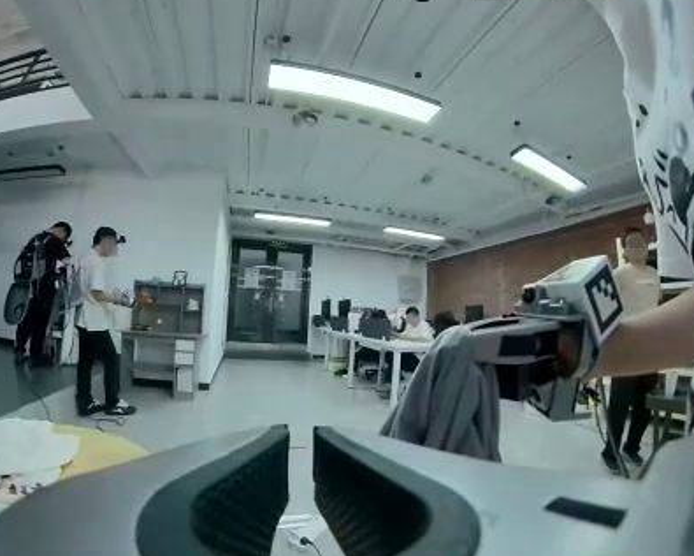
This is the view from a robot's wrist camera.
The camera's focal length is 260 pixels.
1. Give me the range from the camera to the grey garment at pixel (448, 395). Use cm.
Roughly 21.1 centimeters
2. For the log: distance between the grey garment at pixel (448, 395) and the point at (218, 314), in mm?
Roughly 3795 millimeters
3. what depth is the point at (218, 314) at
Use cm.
Roughly 346.2 centimeters
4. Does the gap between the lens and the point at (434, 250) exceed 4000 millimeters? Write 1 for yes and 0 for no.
1
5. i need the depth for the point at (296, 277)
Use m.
Roughly 4.933 meters
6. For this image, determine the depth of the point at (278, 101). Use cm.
Roughly 211.6 centimeters
